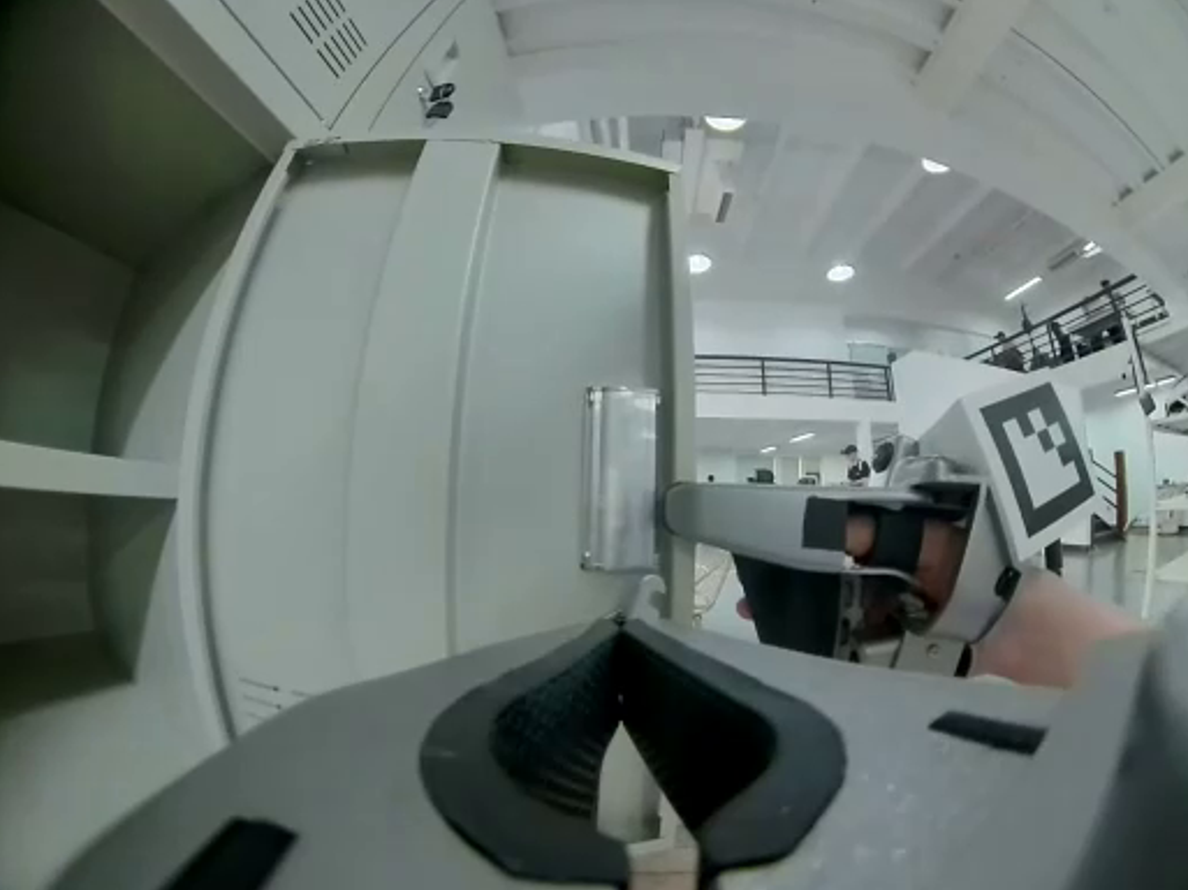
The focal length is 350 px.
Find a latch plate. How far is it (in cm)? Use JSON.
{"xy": [621, 473], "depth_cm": 17.8}
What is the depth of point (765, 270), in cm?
540.3
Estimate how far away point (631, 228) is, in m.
0.20
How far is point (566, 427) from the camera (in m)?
0.18
